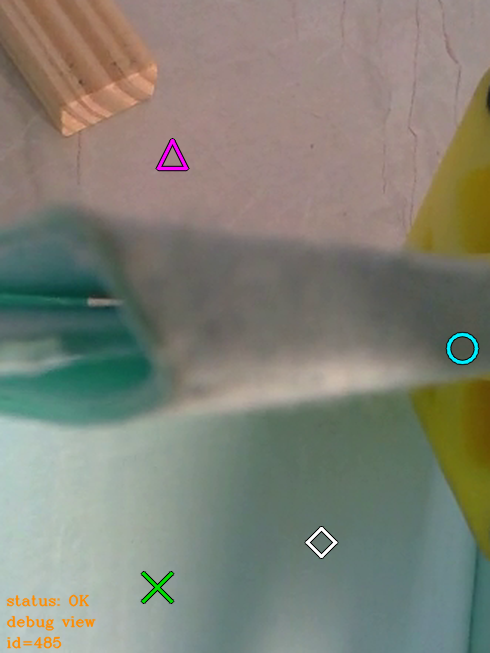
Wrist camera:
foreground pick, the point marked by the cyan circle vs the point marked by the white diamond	The point marked by the cyan circle
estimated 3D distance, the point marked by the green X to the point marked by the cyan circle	10.0 cm
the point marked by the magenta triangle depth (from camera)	16.2 cm
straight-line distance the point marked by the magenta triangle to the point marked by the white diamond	11.2 cm
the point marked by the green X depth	13.7 cm
